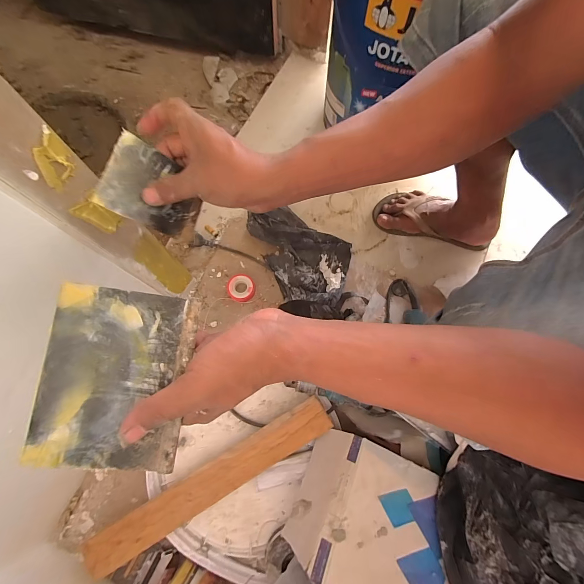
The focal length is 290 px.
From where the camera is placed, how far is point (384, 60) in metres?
0.472

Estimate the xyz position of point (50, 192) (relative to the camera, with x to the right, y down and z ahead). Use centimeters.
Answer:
(-21.4, -8.8, 25.6)

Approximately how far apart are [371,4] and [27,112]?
46.1cm

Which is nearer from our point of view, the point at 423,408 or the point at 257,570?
the point at 423,408

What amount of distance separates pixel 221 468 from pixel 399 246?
0.547 meters

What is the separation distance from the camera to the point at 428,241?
25.12 inches

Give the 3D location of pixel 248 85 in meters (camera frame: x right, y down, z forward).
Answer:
(-0.119, -0.570, 0.797)

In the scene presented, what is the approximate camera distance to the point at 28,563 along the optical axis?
0.434 metres

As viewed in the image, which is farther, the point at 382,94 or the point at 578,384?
the point at 382,94

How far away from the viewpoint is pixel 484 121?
0.253 m

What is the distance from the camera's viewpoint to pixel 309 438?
47.3 cm

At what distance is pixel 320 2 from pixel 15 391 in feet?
3.495

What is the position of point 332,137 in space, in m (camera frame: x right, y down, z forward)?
(0.036, -0.140, 0.263)

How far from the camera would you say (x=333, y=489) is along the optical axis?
404 mm

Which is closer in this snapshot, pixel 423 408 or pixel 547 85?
pixel 423 408

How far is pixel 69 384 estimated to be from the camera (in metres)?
0.190

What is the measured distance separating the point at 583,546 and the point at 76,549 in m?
0.679

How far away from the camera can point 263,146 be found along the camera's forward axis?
70.4 cm

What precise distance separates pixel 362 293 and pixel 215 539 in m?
0.494

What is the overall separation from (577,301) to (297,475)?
0.435 m

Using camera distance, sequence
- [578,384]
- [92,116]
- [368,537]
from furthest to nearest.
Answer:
[92,116]
[368,537]
[578,384]

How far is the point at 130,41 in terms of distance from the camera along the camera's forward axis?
84.2 centimetres

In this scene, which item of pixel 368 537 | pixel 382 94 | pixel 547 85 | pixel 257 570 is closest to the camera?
pixel 547 85
